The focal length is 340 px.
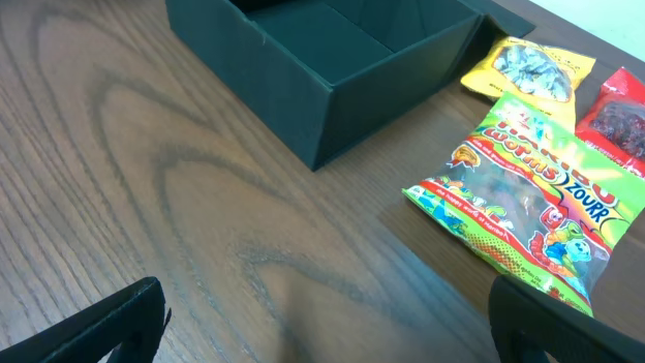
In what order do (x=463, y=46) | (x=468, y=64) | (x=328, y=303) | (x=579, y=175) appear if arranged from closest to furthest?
(x=328, y=303), (x=579, y=175), (x=463, y=46), (x=468, y=64)

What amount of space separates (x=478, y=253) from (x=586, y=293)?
69 mm

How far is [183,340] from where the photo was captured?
17.6cm

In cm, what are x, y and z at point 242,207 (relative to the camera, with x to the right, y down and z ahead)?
(-5.4, 1.7, 22.6)

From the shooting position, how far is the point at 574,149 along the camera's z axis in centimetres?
27.8

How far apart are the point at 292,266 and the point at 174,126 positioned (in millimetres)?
141

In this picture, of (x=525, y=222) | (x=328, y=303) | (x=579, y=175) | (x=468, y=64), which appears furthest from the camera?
(x=468, y=64)

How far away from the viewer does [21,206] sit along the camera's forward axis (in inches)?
7.92

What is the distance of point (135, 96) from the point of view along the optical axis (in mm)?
265

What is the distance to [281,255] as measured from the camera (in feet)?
0.694

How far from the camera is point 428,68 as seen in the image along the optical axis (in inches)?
10.72

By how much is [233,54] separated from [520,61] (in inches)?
11.26

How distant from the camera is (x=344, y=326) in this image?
194 millimetres

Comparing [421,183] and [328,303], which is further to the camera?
[421,183]

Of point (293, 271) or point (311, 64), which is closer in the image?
point (293, 271)

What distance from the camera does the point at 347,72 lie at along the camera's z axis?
32.6cm

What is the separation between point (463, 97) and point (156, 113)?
28.4 cm

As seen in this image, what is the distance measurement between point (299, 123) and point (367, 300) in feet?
0.407

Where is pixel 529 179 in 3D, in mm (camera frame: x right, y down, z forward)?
(157, -2, 252)

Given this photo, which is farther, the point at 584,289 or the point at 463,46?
the point at 463,46

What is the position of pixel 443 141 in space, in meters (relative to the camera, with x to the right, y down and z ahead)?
(0.108, -0.036, 0.297)

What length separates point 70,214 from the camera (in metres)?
0.204

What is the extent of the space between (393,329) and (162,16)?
1.135 feet
